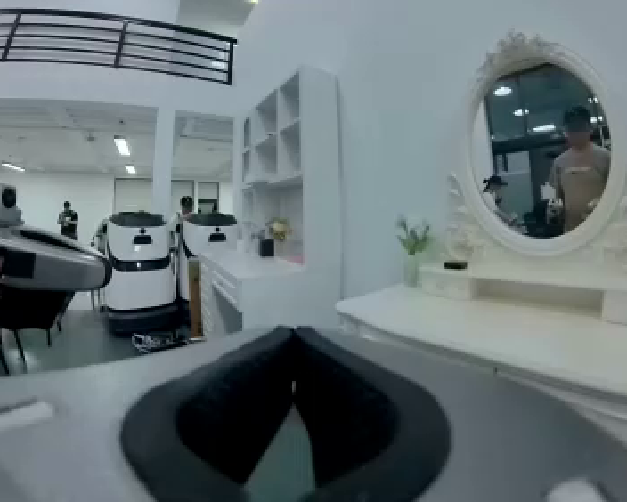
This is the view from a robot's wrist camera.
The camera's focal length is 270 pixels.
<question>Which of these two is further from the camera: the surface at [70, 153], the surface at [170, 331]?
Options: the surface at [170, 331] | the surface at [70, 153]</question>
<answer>the surface at [70, 153]</answer>
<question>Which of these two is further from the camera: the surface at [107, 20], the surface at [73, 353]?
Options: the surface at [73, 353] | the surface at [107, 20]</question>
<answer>the surface at [107, 20]</answer>
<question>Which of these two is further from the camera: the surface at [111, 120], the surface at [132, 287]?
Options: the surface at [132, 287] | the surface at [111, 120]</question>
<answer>the surface at [111, 120]</answer>
